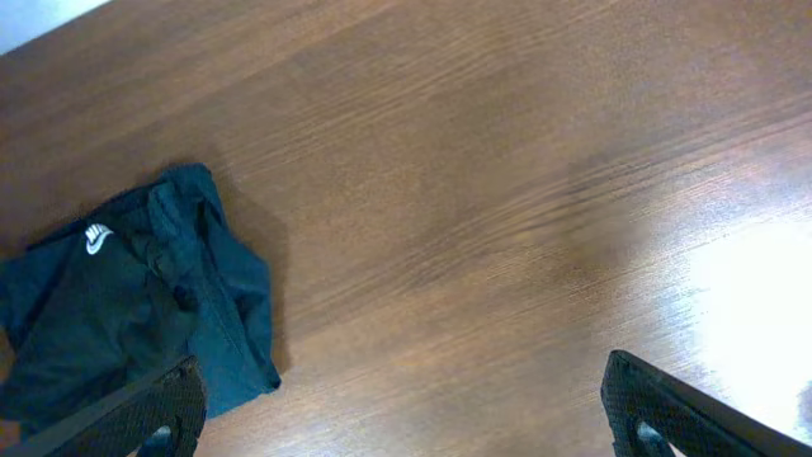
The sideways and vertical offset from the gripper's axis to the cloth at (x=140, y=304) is 0.254 meters left and 0.162 meters down.
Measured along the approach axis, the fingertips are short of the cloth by 0.245 meters.
